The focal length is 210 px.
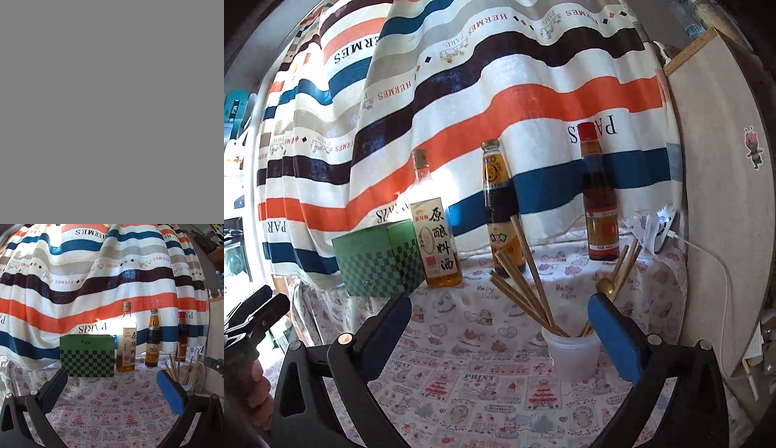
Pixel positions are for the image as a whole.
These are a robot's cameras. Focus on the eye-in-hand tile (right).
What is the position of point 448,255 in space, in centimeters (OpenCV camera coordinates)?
(-9.3, 4.1, 37.0)

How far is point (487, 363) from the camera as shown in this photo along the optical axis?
0.345 metres

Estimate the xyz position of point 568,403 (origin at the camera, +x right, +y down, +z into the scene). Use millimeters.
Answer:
(98, 245, 216)

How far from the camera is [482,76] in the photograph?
0.304m

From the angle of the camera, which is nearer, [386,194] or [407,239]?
[407,239]

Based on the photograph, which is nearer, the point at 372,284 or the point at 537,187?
the point at 537,187

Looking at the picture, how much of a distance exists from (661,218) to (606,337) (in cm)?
37.6

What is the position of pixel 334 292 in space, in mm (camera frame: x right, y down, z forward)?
(-433, 156, 411)

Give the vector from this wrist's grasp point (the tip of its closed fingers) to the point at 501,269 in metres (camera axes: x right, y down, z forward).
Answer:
(0.003, 0.030, 0.249)

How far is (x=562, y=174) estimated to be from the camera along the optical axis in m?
0.323

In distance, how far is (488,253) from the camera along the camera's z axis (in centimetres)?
46.0

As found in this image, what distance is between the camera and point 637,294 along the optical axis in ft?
1.022

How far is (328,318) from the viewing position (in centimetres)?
43.7

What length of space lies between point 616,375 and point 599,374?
3.0 cm

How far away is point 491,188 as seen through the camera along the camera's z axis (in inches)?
13.93

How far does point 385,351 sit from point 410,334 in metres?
0.378

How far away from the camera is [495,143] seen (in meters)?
0.350

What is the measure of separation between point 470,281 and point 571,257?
0.206m

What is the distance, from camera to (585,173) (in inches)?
13.88

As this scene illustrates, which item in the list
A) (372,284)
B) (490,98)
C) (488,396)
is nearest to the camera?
(488,396)

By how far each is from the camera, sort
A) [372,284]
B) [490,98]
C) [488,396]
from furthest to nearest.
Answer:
[372,284], [490,98], [488,396]

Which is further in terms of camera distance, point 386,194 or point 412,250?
point 386,194

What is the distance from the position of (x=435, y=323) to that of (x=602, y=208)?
375 mm

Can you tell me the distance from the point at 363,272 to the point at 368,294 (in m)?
0.050

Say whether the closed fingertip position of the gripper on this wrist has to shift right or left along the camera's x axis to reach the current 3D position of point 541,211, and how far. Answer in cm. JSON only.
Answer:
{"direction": "right", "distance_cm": 6.2}

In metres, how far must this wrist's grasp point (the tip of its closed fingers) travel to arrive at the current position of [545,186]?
0.219

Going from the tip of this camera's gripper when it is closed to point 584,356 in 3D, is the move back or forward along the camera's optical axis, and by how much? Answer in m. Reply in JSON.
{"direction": "forward", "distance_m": 0.114}
